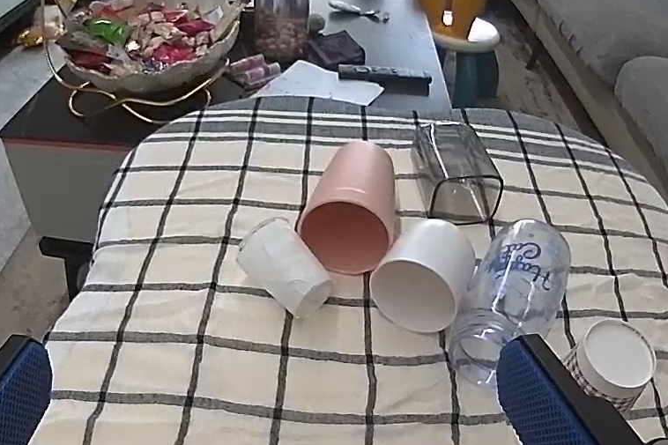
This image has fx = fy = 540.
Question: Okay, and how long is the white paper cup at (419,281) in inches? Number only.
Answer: 3.4

